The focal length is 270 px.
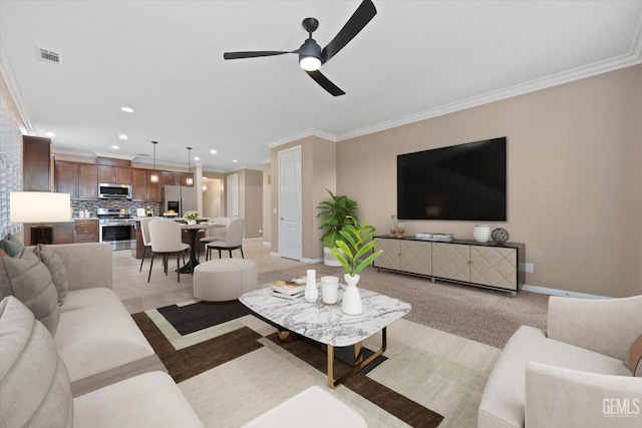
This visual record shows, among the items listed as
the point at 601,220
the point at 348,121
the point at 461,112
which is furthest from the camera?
the point at 348,121

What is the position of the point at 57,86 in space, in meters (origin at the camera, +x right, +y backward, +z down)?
(-3.42, -3.53, -1.65)

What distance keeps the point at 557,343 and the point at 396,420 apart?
0.88 meters

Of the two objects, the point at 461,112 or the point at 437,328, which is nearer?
the point at 437,328

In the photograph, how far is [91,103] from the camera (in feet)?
13.5

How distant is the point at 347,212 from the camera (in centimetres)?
523

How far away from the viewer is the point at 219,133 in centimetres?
560

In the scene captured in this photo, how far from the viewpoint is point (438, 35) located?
2.53 metres

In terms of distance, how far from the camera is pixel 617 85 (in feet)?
9.71

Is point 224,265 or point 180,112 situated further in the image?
point 180,112

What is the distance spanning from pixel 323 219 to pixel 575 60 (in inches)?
162

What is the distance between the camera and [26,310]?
87 centimetres

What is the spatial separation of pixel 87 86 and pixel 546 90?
581cm

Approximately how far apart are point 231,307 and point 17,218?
2.09 meters

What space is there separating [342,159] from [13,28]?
4628mm

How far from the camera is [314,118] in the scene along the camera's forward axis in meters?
4.73

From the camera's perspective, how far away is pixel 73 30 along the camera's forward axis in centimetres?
243

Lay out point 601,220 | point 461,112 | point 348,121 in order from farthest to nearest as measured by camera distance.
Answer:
point 348,121 → point 461,112 → point 601,220

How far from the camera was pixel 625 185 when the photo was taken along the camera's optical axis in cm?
290

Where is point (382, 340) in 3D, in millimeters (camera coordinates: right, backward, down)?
(456, -2010, 934)

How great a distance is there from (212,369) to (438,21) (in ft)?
10.6

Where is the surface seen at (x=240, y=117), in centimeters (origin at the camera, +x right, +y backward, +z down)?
(-138, -466, -165)

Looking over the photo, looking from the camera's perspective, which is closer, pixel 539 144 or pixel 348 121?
pixel 539 144
